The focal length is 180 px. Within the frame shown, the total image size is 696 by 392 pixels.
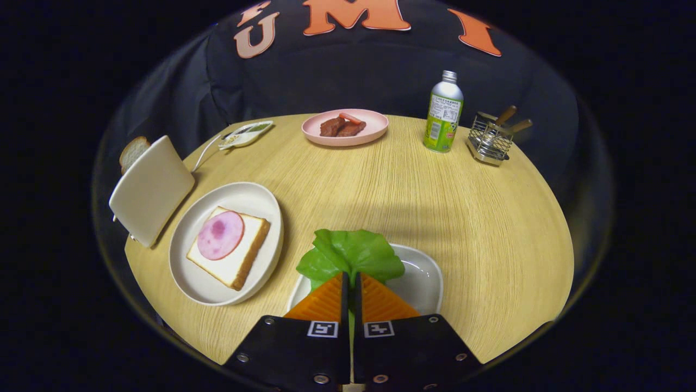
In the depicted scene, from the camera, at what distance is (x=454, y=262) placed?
17.6cm

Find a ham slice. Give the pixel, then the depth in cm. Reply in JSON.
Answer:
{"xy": [220, 234], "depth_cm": 17.9}

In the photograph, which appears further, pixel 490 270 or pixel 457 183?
pixel 457 183

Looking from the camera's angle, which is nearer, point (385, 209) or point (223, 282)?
point (223, 282)

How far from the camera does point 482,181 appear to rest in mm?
262

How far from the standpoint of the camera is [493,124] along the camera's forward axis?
21.0 cm

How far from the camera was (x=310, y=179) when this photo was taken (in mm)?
290

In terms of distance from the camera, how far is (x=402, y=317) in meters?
0.077

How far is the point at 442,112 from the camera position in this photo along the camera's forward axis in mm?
240

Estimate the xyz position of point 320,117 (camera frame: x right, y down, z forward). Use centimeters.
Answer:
(-9.0, -26.9, 43.0)

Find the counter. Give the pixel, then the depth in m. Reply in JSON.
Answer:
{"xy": [435, 201], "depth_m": 0.242}

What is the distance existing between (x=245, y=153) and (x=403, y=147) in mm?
381

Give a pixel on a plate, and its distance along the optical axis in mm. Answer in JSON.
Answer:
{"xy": [255, 196], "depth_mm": 243}

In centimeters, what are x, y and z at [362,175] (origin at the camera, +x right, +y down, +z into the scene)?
(1.5, -5.3, 29.1)

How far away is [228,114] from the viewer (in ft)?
2.369

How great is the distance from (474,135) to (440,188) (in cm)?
19.1

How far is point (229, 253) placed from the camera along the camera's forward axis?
16.3cm

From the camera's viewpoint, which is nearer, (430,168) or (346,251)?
(346,251)

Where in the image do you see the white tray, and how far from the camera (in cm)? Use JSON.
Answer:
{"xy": [421, 277], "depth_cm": 16.5}

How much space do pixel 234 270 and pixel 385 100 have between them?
63.7 centimetres

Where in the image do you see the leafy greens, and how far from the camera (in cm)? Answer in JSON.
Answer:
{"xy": [350, 255], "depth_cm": 15.0}

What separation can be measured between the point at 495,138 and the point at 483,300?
1.022 feet
